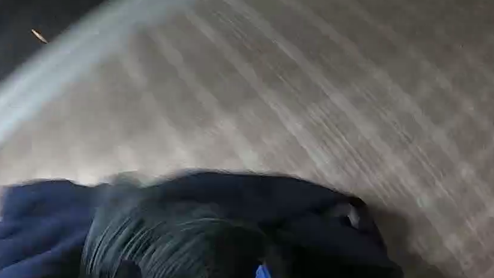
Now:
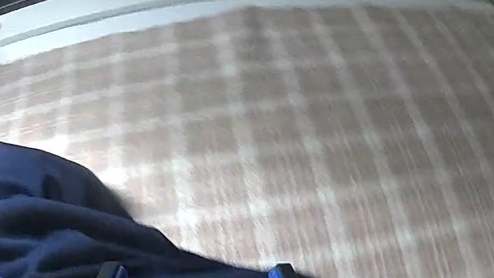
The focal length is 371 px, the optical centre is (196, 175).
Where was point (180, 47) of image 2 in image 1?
[102, 78]
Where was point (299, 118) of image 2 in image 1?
[193, 85]
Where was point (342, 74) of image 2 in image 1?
[219, 43]
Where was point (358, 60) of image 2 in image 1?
[226, 24]
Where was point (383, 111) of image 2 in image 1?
[253, 50]
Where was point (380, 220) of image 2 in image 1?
[272, 125]
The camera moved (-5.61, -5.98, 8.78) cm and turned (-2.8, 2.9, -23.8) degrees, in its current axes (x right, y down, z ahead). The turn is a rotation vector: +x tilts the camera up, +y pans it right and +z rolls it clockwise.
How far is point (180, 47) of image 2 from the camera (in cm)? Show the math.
Same point in image 1: (102, 78)
Lens distortion: too large to triangulate
Depth: about 30.2 cm
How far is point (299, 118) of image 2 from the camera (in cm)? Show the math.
Same point in image 1: (193, 85)
Lens distortion: small
Without the rotation = (193, 85) rotated by (2.8, -2.9, 23.8) degrees = (215, 69)
Shift in x = 215 - 299 = -84 px
Pixels from centre = 215 - 196 = 19 px
Depth = (focal length * move right - pixels from centre * move ahead) / shift = (371 * (-5.61) - 19 * 8.78) / (-84) = (-2081.31 - 166.82) / (-84) = -2248.13 / (-84) = 26.8 cm
